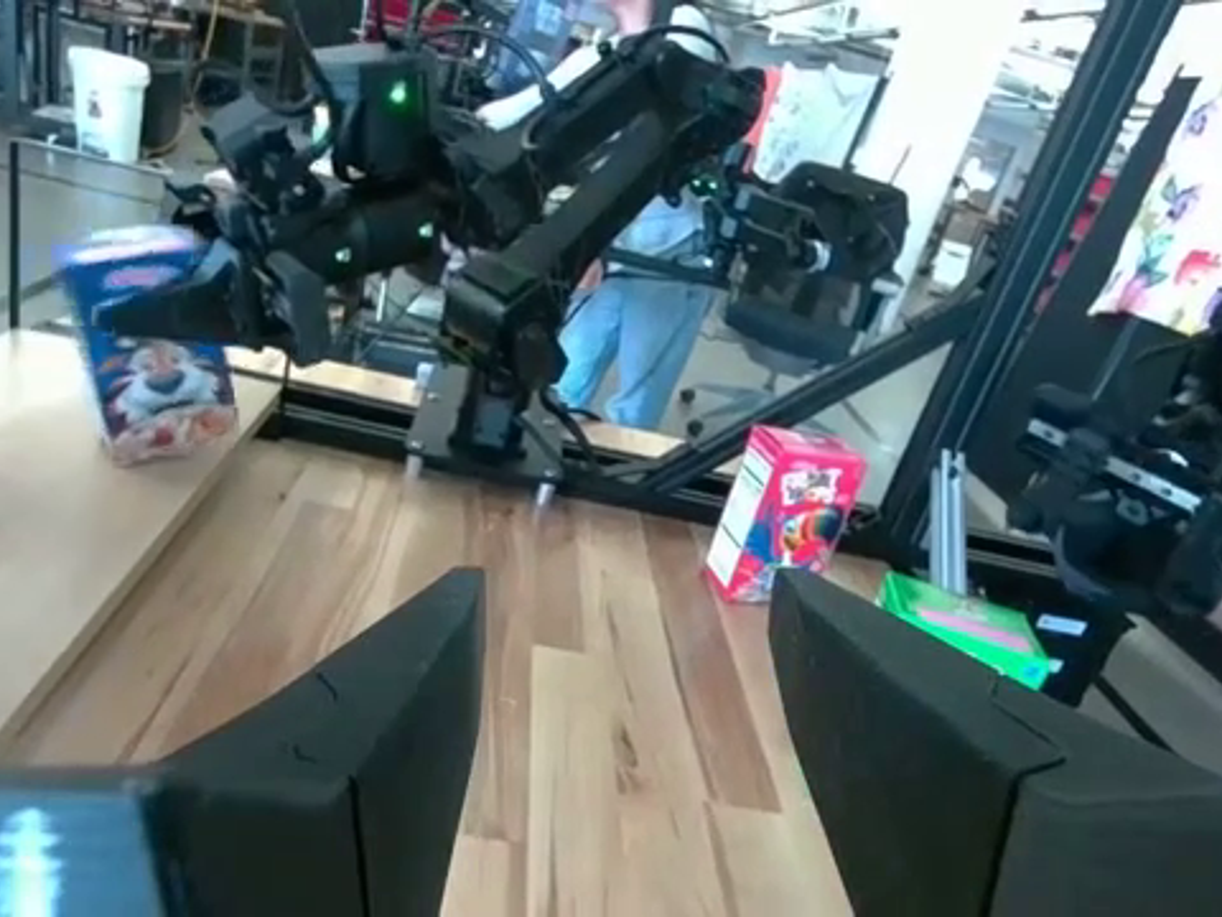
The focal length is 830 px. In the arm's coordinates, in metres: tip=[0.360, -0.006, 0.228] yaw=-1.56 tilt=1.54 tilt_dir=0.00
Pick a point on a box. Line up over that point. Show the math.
Box: pixel (154, 357)
Spot straight below the gripper: below the image
Offset right in the image: about -0.228 m
Offset up in the image: about 0.364 m
Image right, in the arm's axes = (cos(yaw), sin(yaw)) = (cos(-1.56), sin(-1.56)) = (0.011, -1.000)
Image up, in the arm's axes = (-sin(yaw), cos(yaw)) = (1.000, 0.011)
Move = offset right * image right + offset up * image up = -0.228 * (0.011, -1.000) + 0.364 * (1.000, 0.011) = (0.361, 0.232) m
New position = tip + move = (0.360, -0.006) + (0.361, 0.232) = (0.721, 0.226) m
Distance to move = sqrt(0.361^2 + 0.232^2) = 0.429 m
Lined up before the move (within 0.02 m)? 0.429 >= 0.02, so no
